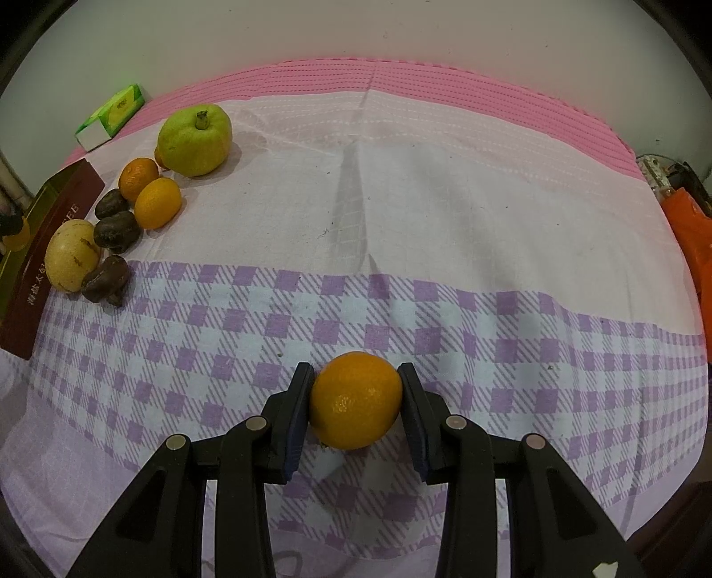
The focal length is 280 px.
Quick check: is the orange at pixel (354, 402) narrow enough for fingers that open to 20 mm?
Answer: No
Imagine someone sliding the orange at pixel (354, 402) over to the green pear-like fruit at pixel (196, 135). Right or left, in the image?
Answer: Left
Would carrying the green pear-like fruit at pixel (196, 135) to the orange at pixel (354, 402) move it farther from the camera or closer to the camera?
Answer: Closer
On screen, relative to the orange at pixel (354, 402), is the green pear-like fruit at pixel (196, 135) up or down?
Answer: Up
